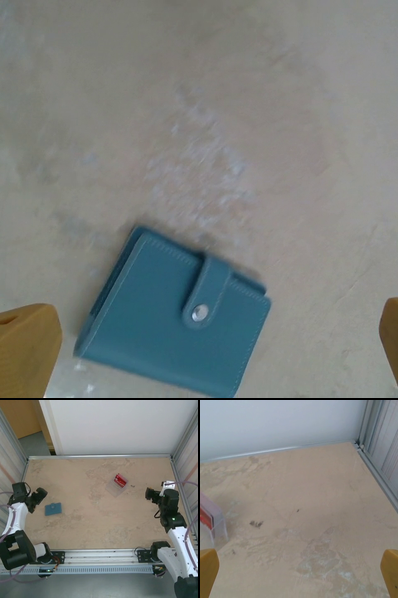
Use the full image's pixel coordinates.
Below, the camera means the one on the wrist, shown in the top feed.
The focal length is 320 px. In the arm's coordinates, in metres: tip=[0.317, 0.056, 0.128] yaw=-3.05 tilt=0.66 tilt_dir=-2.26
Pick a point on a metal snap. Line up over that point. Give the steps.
Metal snap: pixel (198, 312)
Going straight down, the gripper lands at: (131, 257)
Offset right in the image ≈ 0.038 m
Offset up in the image ≈ -0.035 m
Image right, in the arm's axes = (cos(yaw), sin(yaw)) = (cos(-3.05), sin(-3.05)) = (-0.996, -0.091)
Image up, in the arm's axes = (-sin(yaw), cos(yaw)) = (0.091, -0.996)
Move = offset right × image right + offset up × image up = 0.038 × (-0.996, -0.091) + (-0.035) × (0.091, -0.996) = (-0.041, 0.031) m
Target = tip + move = (0.317, 0.056) + (-0.041, 0.031) = (0.276, 0.087) m
Distance to move = √((-0.041)² + 0.031²) = 0.051 m
Already lined up (within 0.02 m)? 0.051 ≥ 0.02, so no
